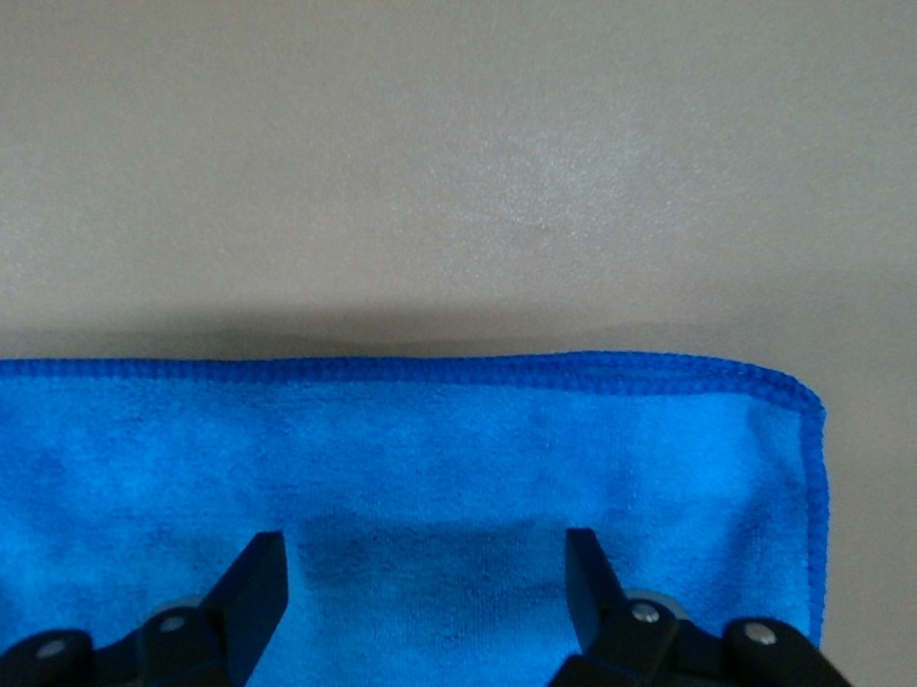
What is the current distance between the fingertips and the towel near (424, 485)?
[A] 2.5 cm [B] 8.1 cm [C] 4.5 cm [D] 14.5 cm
[A] 2.5 cm
